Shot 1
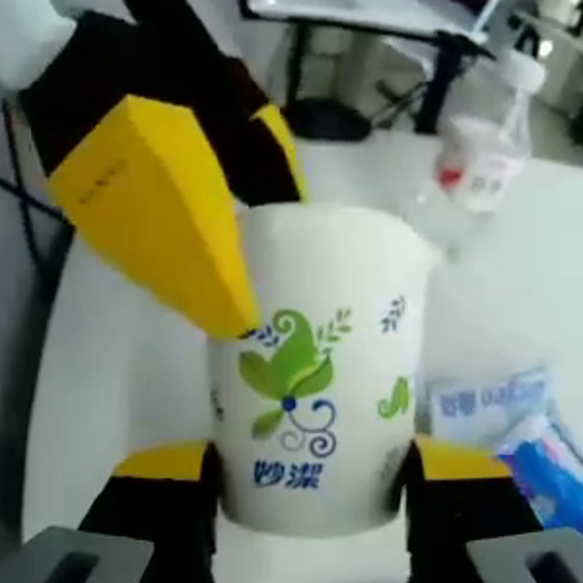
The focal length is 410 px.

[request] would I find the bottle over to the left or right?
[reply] right
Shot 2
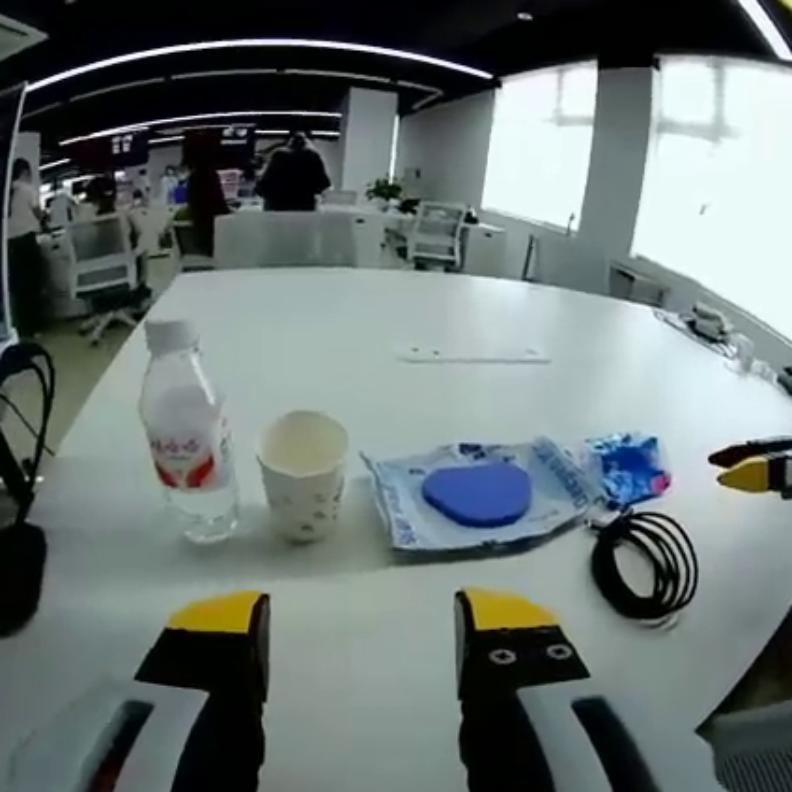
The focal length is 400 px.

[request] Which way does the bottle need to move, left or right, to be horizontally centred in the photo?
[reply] right
